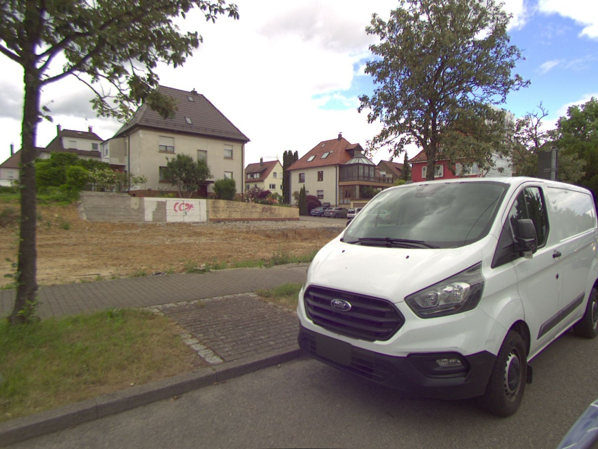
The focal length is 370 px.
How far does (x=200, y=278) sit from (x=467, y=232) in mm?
5503

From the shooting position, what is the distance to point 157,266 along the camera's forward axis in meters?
9.40

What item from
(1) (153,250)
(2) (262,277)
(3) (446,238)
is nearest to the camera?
(3) (446,238)

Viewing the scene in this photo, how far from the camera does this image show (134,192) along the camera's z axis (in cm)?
3535

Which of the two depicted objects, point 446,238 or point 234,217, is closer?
point 446,238

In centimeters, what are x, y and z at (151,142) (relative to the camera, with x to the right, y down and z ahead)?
(-1373, -733, 3472)

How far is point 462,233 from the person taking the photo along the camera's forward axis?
3163mm

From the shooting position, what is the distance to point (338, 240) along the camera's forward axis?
3927 mm

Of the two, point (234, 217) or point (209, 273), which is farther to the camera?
point (234, 217)

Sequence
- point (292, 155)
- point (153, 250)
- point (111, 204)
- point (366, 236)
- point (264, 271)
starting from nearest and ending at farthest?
point (366, 236) → point (264, 271) → point (153, 250) → point (111, 204) → point (292, 155)

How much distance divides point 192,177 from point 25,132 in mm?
31583

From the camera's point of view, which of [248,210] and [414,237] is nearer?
[414,237]

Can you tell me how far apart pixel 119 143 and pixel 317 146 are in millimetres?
33493

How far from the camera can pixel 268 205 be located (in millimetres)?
38924

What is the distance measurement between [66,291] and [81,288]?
0.23 m

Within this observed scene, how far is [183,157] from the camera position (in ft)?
109

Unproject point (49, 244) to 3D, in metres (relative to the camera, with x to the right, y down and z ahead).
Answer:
(-9.33, 0.74, 14.04)

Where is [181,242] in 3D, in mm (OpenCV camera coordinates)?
(-4776, 690, 15236)

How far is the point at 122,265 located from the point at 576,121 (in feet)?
145

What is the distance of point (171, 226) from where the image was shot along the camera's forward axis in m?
28.0

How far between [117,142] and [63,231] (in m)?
21.1

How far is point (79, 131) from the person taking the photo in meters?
58.2

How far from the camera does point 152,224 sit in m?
30.2
